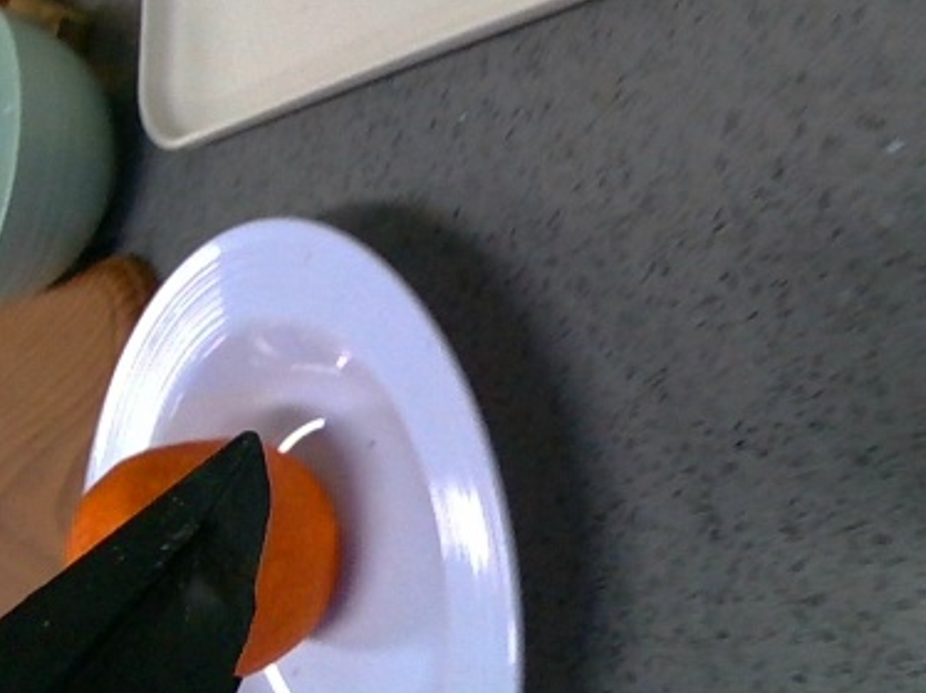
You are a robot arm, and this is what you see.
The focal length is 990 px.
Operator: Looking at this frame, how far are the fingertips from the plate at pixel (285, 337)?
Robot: 23.4 centimetres
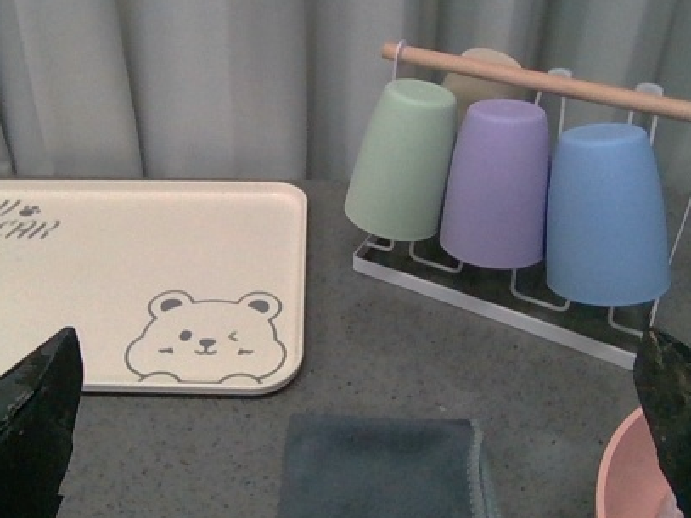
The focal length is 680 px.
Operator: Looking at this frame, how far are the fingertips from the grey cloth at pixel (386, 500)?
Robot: 31.5 centimetres
